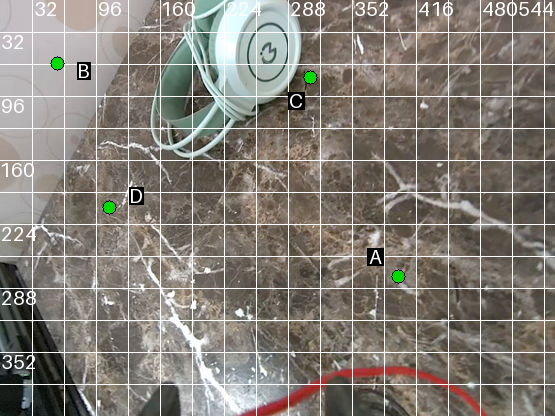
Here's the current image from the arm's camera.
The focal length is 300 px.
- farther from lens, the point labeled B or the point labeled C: point labeled B
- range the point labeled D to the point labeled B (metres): 0.320
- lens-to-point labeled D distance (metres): 0.460
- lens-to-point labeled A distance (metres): 0.251
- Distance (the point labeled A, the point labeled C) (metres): 0.227
